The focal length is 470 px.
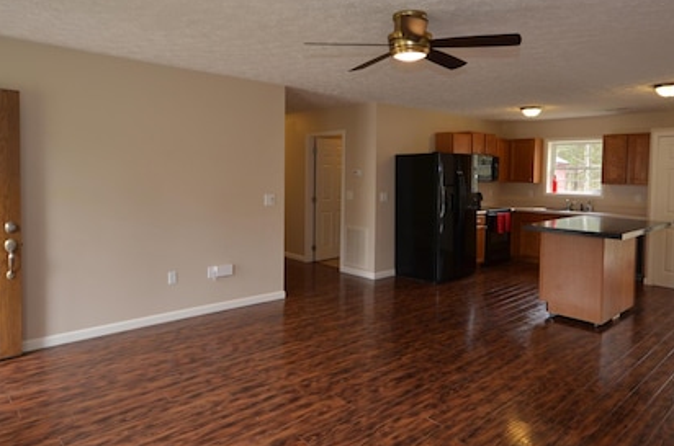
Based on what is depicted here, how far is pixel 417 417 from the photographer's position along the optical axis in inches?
112

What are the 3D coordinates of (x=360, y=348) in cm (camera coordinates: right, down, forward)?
(21, 104, 395)

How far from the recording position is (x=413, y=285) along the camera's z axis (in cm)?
616

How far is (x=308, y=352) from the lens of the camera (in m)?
3.88

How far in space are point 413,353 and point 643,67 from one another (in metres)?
3.17

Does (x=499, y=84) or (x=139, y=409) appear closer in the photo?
(x=139, y=409)

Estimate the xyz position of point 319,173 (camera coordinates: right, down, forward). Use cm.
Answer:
(-26, -81, 752)

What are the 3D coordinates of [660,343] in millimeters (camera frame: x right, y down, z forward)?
(2832, 1051, 3990)

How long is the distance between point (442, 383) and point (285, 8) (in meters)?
2.68

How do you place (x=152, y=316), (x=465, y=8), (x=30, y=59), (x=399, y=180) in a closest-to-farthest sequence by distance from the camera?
(x=465, y=8)
(x=30, y=59)
(x=152, y=316)
(x=399, y=180)

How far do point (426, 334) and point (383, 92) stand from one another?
280cm

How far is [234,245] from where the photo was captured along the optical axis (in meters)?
5.00

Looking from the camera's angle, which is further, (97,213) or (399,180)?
(399,180)

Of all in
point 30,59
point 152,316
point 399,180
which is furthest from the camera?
point 399,180

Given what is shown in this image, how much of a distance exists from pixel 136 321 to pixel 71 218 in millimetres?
1092

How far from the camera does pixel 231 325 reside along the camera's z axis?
14.7 feet

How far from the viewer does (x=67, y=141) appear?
3885 millimetres

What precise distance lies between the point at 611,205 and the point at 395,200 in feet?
11.4

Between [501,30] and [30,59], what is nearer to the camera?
[501,30]

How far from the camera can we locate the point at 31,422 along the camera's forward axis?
9.42 ft

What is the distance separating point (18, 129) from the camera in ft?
11.8

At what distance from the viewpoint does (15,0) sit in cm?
278

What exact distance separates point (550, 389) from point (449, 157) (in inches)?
139
